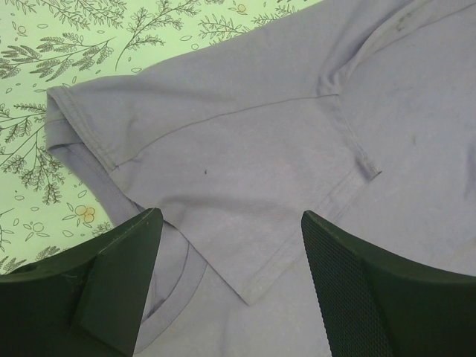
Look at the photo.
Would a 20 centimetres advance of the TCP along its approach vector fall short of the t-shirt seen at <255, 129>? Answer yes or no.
No.
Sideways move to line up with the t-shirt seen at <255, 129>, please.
Right 2.3 centimetres.
